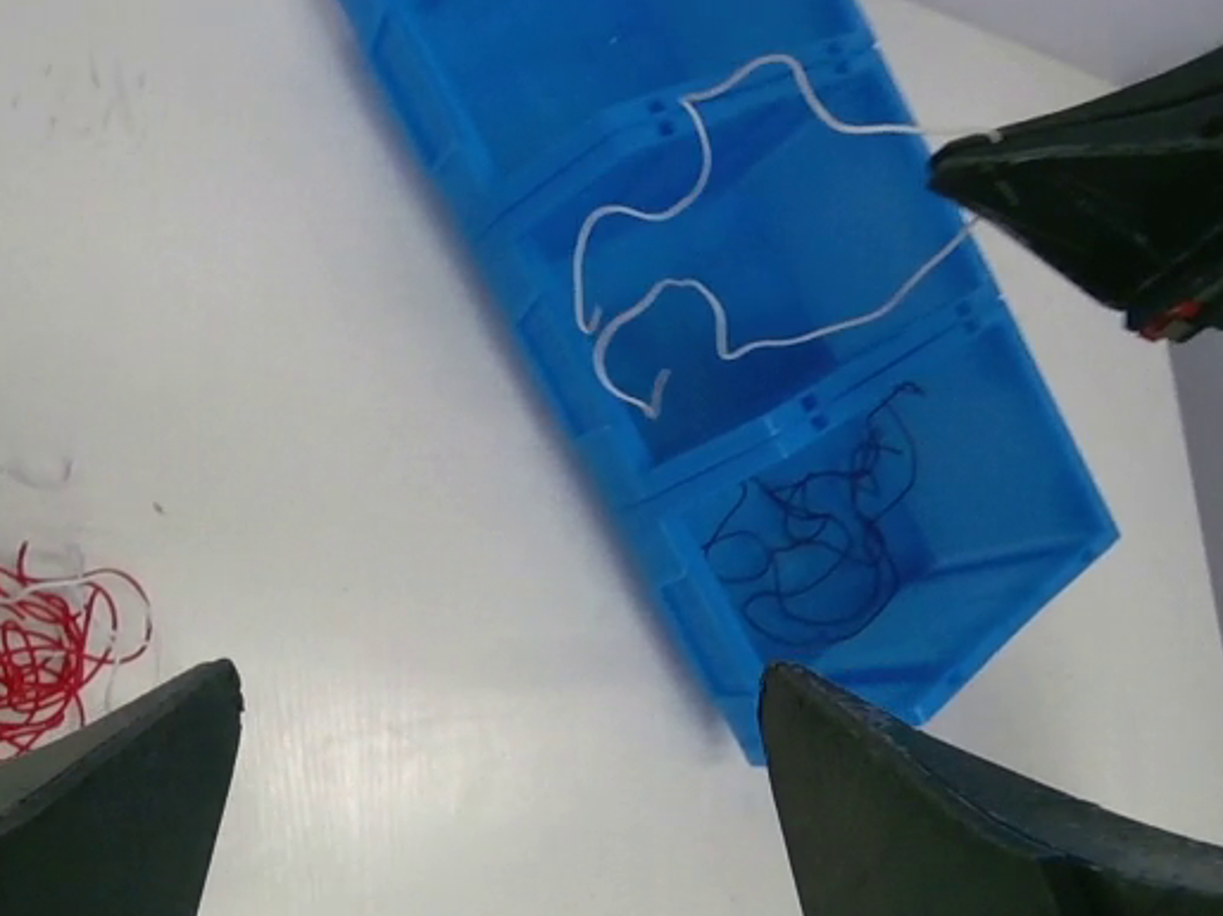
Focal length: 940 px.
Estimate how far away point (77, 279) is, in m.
0.406
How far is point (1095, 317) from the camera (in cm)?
74.5
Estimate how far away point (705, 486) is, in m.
0.437
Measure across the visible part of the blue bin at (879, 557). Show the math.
True span ≈ 14.6 cm
Opposite edges: (809, 420), (965, 679)
Span in pixels = √((965 - 809)² + (679 - 420)²) = 302 px
